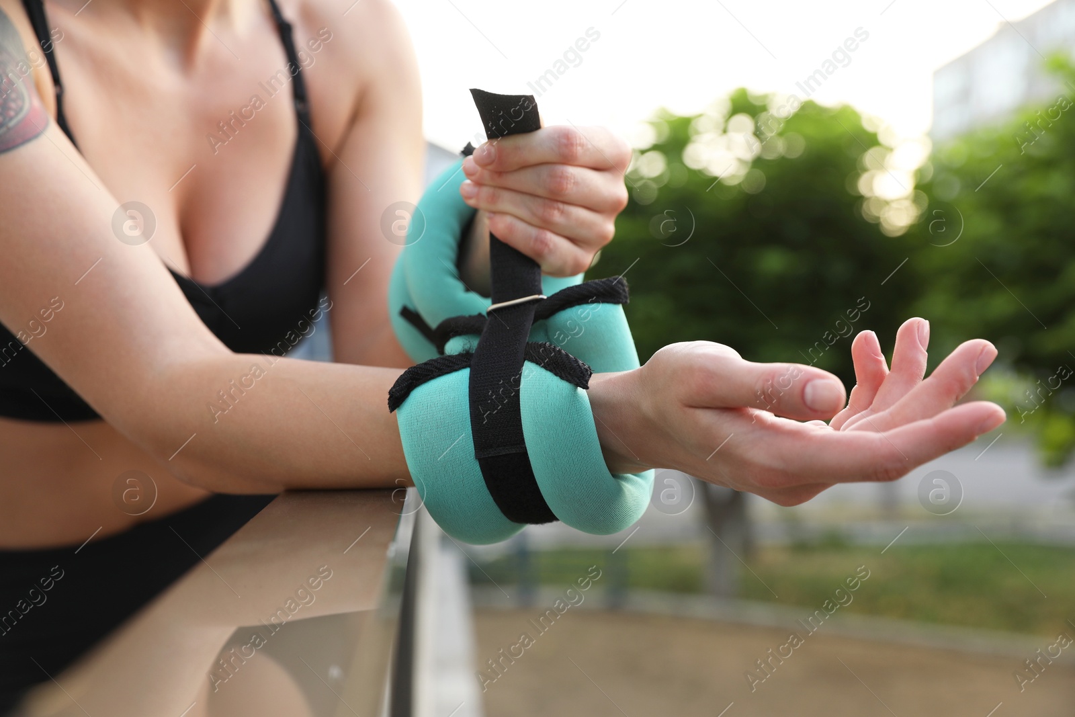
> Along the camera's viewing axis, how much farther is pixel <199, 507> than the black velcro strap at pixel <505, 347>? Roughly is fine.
about 219 mm
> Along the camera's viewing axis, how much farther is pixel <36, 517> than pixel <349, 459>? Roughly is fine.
about 141 mm
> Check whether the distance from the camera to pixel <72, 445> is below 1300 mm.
yes
